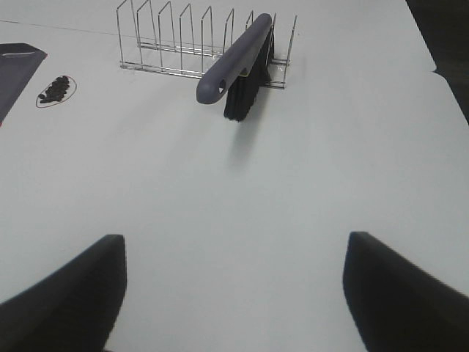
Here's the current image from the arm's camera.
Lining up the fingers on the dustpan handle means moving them 11 mm right and 27 mm up.
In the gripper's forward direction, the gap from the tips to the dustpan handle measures 371 mm.
